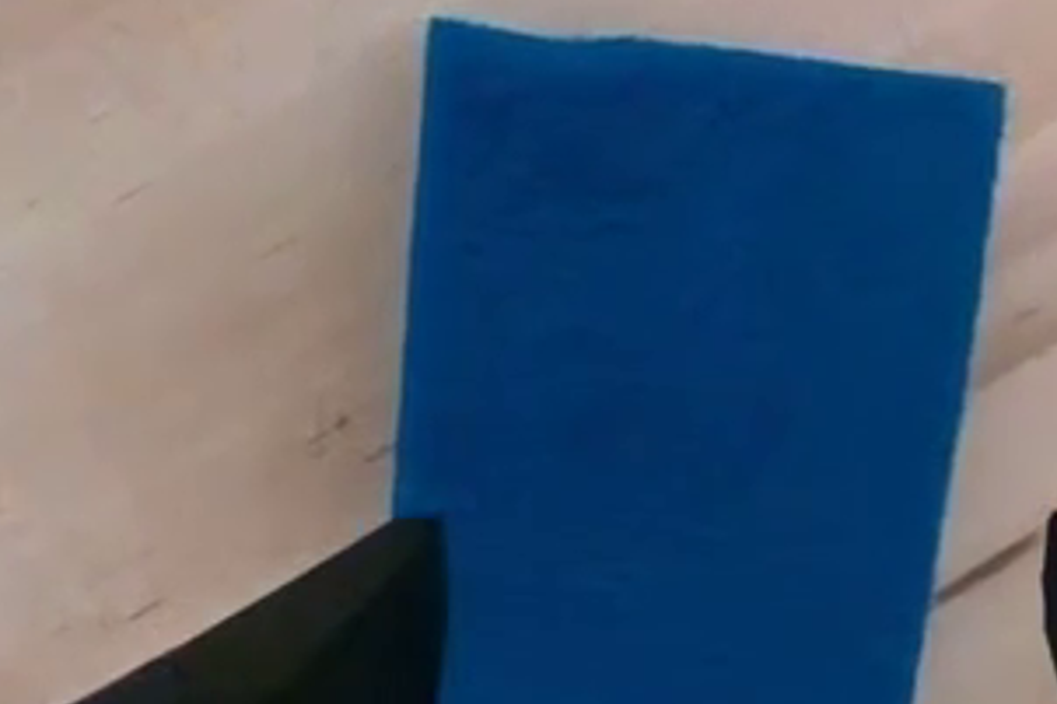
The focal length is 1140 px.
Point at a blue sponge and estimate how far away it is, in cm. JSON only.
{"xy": [701, 236], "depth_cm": 12.3}
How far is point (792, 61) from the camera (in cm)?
12.2
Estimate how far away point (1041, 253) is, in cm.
14.1
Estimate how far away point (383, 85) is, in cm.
12.5
